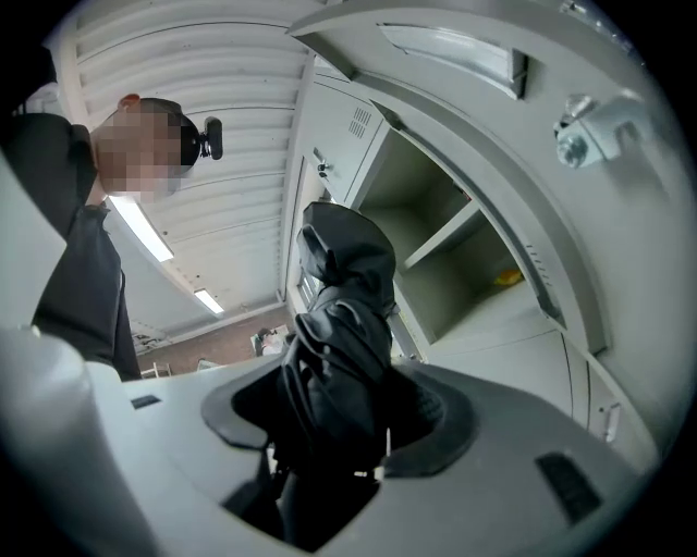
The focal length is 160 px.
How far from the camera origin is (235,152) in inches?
49.24

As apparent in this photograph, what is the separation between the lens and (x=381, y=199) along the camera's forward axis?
49.1 cm

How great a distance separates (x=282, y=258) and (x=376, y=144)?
3068 millimetres

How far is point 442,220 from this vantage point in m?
0.58

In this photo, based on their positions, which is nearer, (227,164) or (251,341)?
(227,164)

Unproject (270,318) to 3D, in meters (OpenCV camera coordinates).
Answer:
(-2.130, 1.215, 4.538)

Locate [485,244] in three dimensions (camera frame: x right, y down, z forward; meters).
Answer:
(0.496, -0.115, 0.464)

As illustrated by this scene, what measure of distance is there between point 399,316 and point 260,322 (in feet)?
13.75

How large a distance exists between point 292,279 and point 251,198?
2.29m

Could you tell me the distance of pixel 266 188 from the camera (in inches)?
71.57

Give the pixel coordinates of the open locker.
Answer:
[457, 262]

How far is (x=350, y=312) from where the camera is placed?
0.10m

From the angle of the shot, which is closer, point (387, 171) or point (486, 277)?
point (387, 171)

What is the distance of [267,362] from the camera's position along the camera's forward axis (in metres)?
0.08

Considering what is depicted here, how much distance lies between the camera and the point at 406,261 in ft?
1.38

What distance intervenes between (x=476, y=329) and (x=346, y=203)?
460mm

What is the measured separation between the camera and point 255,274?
3346mm

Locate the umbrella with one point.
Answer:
(339, 316)

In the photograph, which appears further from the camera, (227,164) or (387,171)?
(227,164)
